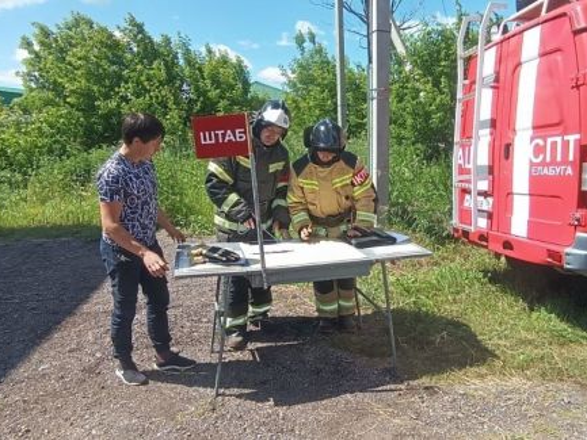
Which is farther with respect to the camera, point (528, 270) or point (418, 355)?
point (528, 270)

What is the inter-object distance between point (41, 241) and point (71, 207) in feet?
7.33

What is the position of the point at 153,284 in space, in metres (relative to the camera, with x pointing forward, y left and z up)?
(3.92, 0.88, -0.41)

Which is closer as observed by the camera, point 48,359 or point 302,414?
point 302,414

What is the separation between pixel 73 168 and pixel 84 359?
10115 millimetres

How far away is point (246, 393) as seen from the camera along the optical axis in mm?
3711

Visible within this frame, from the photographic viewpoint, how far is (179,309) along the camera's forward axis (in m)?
5.45

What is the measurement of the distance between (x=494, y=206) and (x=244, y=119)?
8.49 feet

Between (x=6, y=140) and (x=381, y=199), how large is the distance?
13356 millimetres

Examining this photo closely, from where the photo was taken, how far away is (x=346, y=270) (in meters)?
3.62

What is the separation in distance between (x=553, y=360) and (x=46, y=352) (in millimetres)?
3557

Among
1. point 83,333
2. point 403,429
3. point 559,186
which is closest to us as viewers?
point 403,429

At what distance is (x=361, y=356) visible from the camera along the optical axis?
13.8 feet

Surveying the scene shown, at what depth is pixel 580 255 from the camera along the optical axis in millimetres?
3941

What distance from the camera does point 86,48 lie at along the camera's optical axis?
16.2 metres

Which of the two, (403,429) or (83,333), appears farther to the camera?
(83,333)

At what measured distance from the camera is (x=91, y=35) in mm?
16594

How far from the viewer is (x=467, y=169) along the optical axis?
550 centimetres

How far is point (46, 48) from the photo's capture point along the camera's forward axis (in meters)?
18.3

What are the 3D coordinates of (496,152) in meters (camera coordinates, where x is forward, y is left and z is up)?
(4.99, -1.68, 0.56)

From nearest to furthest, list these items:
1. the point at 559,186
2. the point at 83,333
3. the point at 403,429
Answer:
the point at 403,429 < the point at 559,186 < the point at 83,333

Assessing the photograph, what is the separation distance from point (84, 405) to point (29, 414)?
0.30m

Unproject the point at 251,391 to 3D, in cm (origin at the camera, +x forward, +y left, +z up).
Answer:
(373, 25, -104)
